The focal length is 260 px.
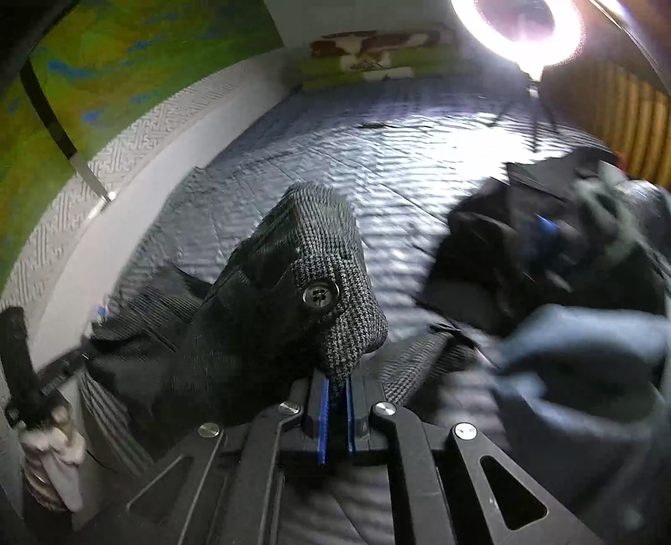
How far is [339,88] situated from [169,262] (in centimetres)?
110.7

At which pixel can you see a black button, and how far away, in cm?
(320, 294), 11.0 cm

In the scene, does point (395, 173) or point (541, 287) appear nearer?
point (541, 287)

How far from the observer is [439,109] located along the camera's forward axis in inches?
21.38

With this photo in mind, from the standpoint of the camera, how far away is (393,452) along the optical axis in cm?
6.1

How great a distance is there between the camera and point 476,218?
0.800 ft

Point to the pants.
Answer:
[168,334]

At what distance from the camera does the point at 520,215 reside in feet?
0.757

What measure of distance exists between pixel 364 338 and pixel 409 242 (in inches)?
9.36

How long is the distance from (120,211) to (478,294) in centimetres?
93.9

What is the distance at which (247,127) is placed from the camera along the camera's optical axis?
1.048 meters

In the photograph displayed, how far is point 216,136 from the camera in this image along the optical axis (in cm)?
88.9

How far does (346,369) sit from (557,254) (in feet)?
0.680

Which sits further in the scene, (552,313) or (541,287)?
(541,287)

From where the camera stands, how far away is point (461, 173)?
36.3 cm

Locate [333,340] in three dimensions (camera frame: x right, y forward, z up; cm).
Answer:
(-0.2, 10.8, -2.1)

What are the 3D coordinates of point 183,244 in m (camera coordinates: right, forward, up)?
(-0.368, 0.537, 0.109)

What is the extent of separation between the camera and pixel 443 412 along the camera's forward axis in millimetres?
203

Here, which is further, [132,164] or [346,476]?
[132,164]
